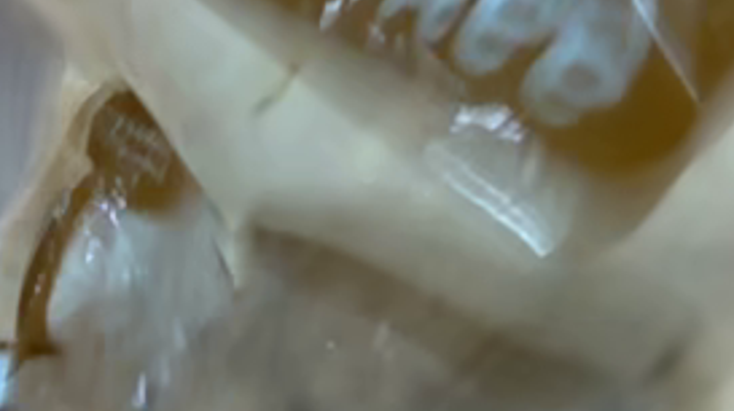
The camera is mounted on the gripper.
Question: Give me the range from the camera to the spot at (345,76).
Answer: 20.7cm from the camera.

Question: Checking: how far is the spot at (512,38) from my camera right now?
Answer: It's 20.0cm away.

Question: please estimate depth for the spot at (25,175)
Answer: Depth: 21.7cm.

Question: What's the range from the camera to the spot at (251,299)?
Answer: Roughly 20.3cm.

